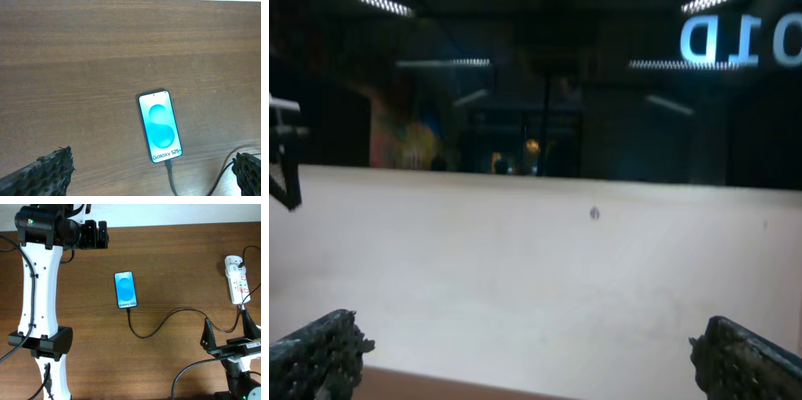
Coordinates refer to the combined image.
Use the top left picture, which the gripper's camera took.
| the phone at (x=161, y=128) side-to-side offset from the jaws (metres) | right: 0.01 |
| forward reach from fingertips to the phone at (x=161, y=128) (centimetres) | 27 |
